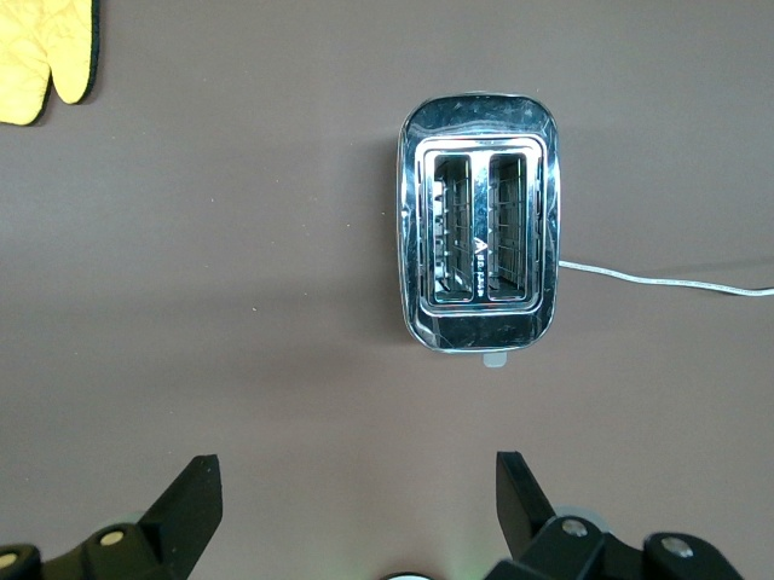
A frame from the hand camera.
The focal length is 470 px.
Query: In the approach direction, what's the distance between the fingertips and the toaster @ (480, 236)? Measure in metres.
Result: 0.301 metres.
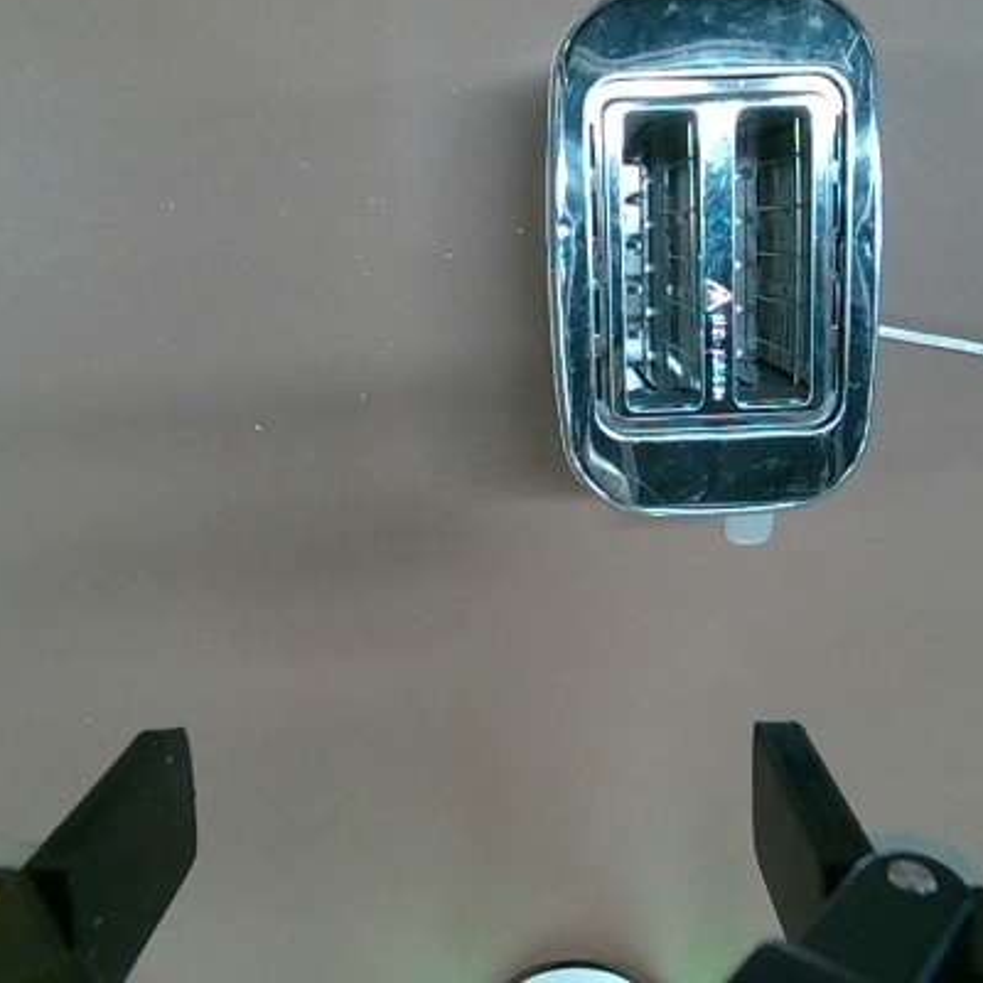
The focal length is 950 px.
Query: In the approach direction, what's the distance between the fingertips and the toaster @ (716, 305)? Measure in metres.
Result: 0.300 metres.
